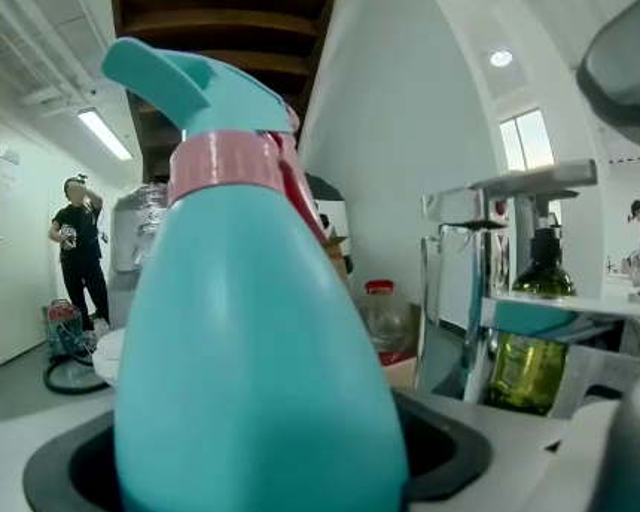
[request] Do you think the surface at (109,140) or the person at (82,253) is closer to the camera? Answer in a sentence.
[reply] That's the person at (82,253).
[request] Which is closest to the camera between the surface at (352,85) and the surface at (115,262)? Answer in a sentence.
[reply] The nearer one is the surface at (115,262).
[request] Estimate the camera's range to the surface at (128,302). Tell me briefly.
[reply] 2.5 feet or so.
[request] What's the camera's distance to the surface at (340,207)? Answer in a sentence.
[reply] The depth is 3.9 feet.
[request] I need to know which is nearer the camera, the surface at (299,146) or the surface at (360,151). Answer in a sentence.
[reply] Pretty sure it's the surface at (360,151).
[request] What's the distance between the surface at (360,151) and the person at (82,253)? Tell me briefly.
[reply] About 7.8 feet, straight-line.
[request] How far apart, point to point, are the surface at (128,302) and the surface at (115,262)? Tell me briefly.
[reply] Somewhere around 0.7 feet.
